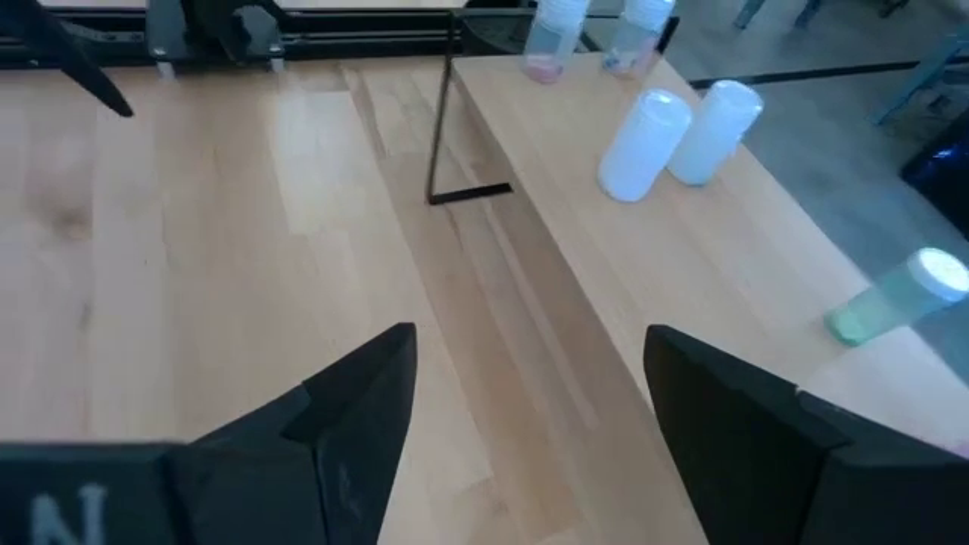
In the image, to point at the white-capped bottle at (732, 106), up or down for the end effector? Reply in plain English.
In the camera picture, the jaws need to travel toward the white-capped bottle at (732, 106) by going up.
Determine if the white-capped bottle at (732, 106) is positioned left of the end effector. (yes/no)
no
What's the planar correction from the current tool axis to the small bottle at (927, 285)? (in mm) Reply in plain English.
Aligning the claw with the small bottle at (927, 285) in the end effector's frame takes 203 mm right and 35 mm down.
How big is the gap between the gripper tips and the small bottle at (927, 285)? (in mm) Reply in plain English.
Distance from the claw tips to the small bottle at (927, 285) is estimated at 239 mm.
